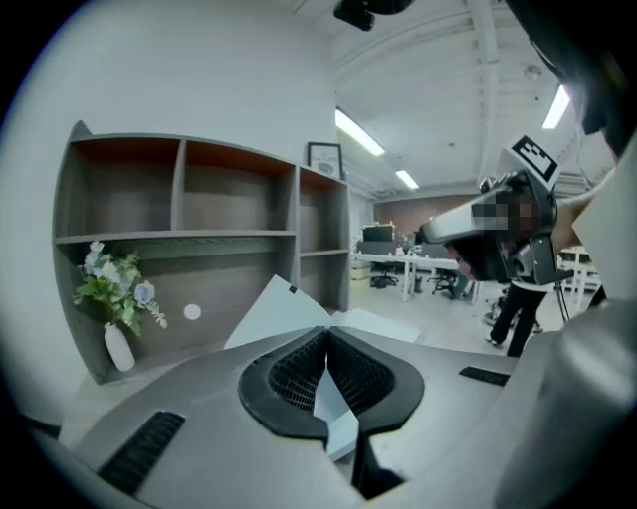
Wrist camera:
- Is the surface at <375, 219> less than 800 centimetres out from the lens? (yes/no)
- Yes
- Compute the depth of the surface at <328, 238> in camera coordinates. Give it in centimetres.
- The depth is 68.7 centimetres.
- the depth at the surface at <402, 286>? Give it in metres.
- I'd estimate 3.076 metres.
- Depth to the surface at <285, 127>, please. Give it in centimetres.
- Maybe 50.3 centimetres.
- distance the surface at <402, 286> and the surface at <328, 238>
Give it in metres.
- The distance is about 3.075 metres.
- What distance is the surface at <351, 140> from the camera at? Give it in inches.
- Depth: 93.5 inches.
